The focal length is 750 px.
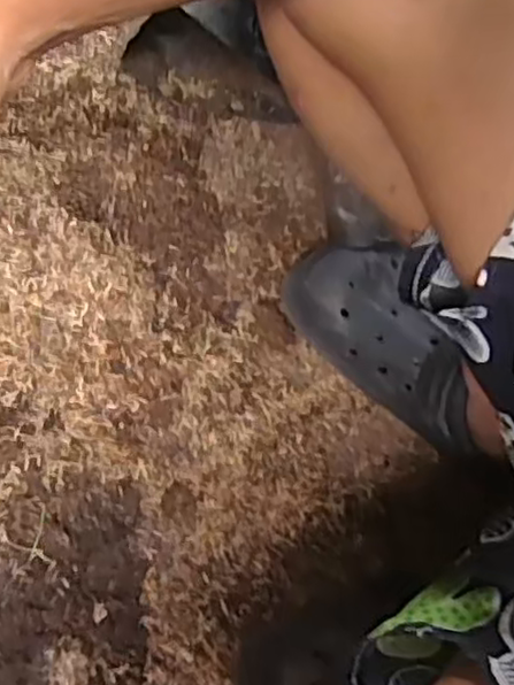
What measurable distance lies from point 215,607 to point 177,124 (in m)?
0.382

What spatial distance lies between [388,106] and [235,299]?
25.9 cm

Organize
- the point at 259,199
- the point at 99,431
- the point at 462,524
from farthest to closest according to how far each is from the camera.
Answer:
the point at 259,199 > the point at 462,524 > the point at 99,431

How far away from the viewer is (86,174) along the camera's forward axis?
0.579 metres

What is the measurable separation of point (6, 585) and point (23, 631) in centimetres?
3.0

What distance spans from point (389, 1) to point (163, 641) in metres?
0.431

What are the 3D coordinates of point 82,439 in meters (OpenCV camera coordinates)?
(-0.125, 0.068, 0.525)

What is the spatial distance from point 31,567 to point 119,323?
0.570ft

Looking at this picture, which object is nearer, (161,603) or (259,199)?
(161,603)

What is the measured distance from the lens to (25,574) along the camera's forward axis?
0.490 m

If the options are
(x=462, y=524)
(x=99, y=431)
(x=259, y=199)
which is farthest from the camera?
(x=259, y=199)

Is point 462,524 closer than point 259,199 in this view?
Yes

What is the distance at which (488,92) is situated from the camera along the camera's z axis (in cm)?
35.5

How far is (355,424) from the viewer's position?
0.601 m

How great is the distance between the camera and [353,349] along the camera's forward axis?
563mm

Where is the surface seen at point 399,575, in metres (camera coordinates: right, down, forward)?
(0.094, 0.160, 0.564)

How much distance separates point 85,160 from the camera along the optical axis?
58.2 cm

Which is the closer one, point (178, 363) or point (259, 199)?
point (178, 363)

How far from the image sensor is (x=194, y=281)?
60.2 cm

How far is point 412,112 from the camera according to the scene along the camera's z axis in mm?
370

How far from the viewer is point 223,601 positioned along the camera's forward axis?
0.540 meters

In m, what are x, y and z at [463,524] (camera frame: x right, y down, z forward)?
(0.139, 0.125, 0.571)

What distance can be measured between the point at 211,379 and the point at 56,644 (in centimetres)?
20.4
